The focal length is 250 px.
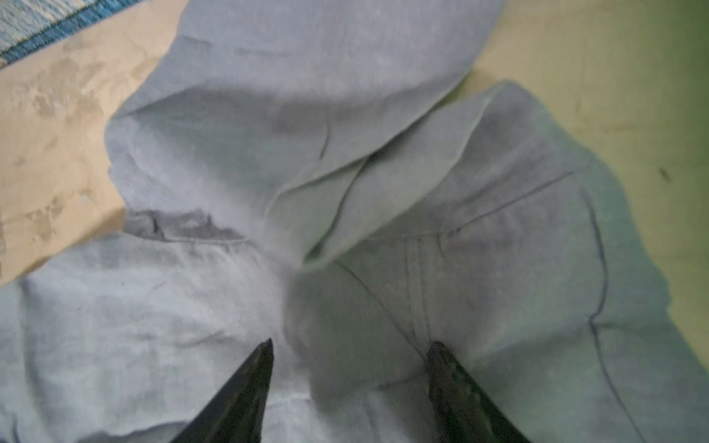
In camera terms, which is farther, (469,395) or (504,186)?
(504,186)

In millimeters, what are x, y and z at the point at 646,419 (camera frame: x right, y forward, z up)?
(95, 80, -60)

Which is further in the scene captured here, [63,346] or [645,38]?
[63,346]

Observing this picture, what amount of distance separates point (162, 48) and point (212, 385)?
17.6 cm

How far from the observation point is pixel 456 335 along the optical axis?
0.094 meters

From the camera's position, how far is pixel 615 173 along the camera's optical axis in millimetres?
92

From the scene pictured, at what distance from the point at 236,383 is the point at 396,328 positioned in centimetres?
5.9

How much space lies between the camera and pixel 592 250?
89 millimetres

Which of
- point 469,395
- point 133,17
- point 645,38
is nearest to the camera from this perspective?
point 469,395

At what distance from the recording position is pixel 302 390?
0.334 ft

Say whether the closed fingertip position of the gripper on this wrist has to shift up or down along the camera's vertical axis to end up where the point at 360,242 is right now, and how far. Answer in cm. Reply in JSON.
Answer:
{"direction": "up", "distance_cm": 4.1}

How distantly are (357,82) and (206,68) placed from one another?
0.282 feet

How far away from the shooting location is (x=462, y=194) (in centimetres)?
9.9

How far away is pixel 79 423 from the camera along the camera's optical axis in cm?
12.3

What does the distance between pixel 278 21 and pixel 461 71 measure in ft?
0.298

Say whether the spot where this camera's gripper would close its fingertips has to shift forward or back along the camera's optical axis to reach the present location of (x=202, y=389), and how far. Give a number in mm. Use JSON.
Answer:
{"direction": "forward", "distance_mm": 18}

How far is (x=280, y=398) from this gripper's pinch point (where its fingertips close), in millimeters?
36

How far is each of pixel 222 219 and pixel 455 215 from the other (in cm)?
10.3

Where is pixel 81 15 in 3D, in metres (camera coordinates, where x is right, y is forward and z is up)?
(-0.203, 0.188, 0.144)

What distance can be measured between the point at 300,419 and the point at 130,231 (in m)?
0.123

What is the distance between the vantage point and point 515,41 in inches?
4.09

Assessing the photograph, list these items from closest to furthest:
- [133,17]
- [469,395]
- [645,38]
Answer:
[469,395] → [645,38] → [133,17]

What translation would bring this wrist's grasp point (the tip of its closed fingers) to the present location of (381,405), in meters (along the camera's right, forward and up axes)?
(0.013, 0.002, -0.017)

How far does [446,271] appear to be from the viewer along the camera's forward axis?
99 millimetres

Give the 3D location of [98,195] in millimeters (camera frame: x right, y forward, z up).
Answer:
(-150, 148, 13)

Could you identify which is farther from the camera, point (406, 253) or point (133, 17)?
point (133, 17)

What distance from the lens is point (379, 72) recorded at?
110 millimetres
